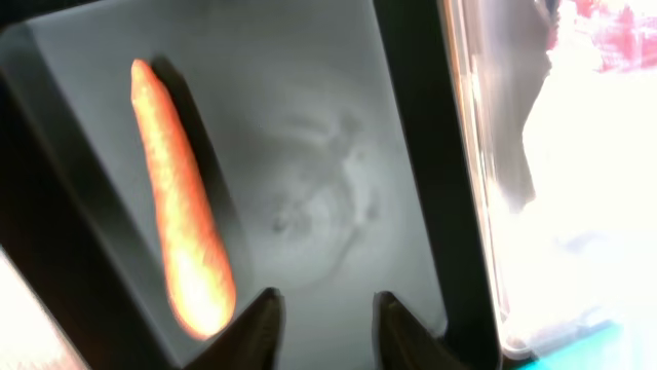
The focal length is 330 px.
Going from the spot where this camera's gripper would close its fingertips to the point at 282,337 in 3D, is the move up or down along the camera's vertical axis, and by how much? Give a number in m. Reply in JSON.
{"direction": "down", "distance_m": 0.058}

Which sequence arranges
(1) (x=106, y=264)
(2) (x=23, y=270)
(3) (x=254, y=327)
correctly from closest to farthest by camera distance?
(3) (x=254, y=327) < (2) (x=23, y=270) < (1) (x=106, y=264)

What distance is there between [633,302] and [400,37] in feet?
0.935

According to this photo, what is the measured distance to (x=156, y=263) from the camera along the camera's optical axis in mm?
171

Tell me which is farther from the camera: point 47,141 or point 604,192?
point 604,192

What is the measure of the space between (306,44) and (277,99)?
30 millimetres

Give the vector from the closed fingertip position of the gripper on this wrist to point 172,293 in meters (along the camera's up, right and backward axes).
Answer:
(-0.018, -0.074, -0.064)

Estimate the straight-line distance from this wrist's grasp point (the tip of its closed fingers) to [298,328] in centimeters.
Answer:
12.1

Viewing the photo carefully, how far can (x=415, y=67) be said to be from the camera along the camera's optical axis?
0.167 metres

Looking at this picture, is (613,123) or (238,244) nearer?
(238,244)

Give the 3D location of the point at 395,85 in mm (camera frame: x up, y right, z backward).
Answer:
(54, 35, -179)

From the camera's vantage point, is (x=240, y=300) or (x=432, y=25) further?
(x=240, y=300)

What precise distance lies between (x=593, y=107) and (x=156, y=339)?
29.9 centimetres

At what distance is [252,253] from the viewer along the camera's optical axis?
0.605 ft

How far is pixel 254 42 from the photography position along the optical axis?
0.159 metres

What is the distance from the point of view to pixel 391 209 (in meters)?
0.197

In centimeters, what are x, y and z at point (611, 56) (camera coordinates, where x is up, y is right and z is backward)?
(8.2, 17.8, -20.8)

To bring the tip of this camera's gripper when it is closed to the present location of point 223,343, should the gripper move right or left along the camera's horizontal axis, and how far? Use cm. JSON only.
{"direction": "left", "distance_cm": 1.9}

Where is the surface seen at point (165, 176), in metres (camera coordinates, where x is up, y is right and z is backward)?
(0.004, -0.073, -0.147)

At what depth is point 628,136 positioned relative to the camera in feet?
0.746

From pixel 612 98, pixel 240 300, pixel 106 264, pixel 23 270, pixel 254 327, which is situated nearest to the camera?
pixel 254 327

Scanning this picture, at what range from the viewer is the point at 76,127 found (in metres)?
0.149

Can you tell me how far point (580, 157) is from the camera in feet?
0.723

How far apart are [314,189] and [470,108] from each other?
100 millimetres

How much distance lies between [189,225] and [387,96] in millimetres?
120

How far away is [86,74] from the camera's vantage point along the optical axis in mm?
145

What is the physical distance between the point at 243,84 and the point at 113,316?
130 mm
